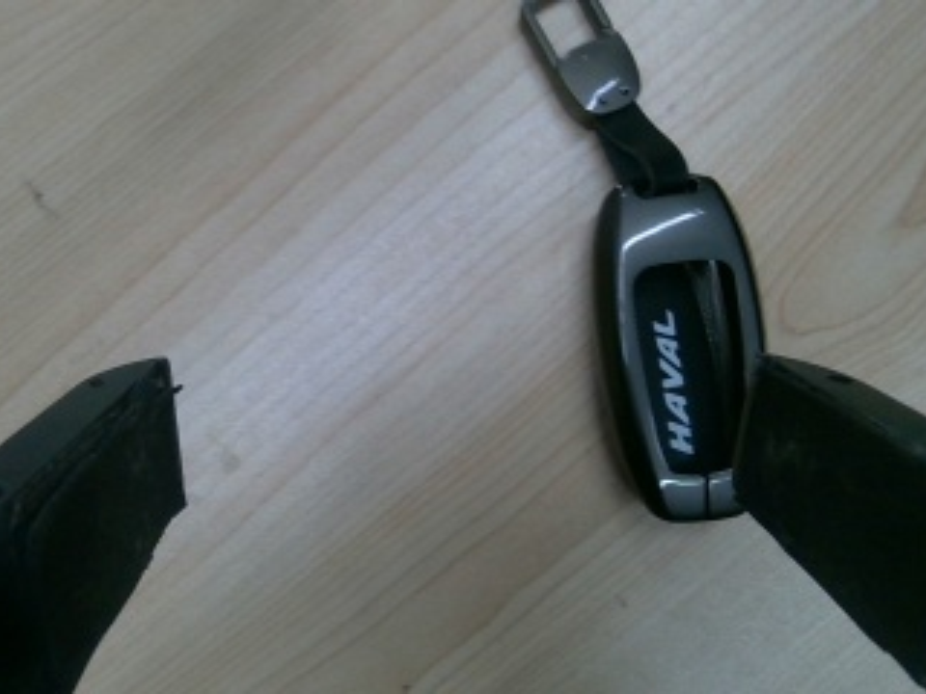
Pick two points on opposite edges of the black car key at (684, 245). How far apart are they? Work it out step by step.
Physical size ≈ 3.5 cm
Opposite edges: (597, 265), (738, 233)
Size in the image = √((738 - 597)² + (265 - 233)²) = 145 px
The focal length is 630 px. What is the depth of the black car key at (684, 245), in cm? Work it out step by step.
Distance from the camera = focal length · physical size / size in the image = 630 · 3.5 / 145 = 15.2 cm
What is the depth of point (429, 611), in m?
0.176
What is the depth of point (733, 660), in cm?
16.7
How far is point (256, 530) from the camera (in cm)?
18.2
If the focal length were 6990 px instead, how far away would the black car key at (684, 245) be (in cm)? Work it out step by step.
Distance from the camera = focal length · physical size / size in the image = 6990 · 3.5 / 145 = 168.7 cm
